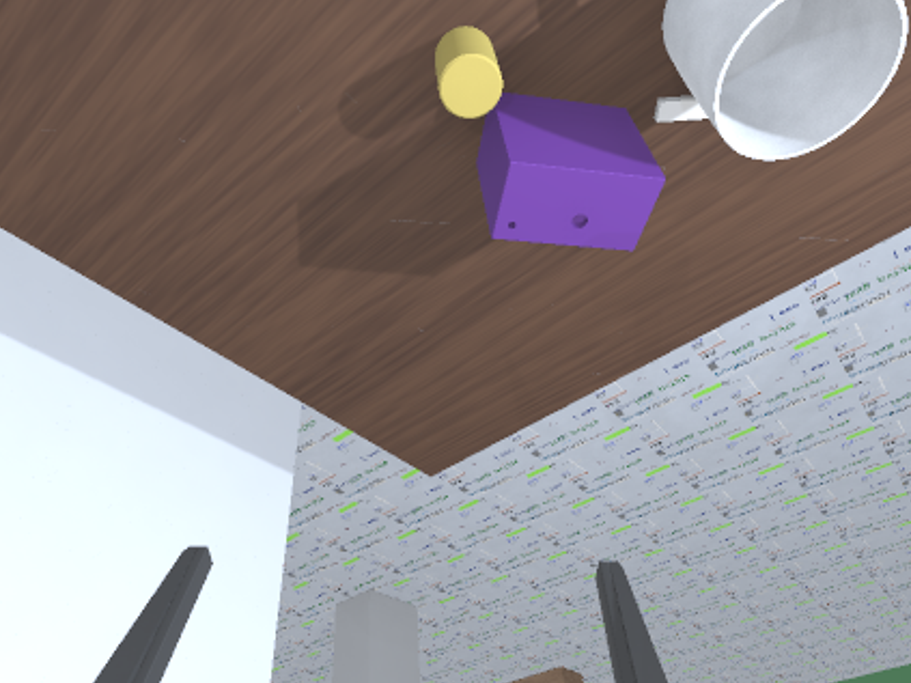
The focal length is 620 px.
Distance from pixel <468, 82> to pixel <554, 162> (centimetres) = 5.5
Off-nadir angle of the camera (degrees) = 45
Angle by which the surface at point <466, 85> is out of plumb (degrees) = 90
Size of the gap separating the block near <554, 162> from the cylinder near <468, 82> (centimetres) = 0.7
